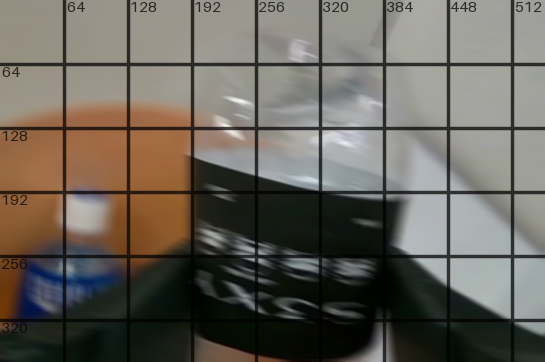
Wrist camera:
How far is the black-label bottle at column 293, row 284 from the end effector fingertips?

~1.3 in

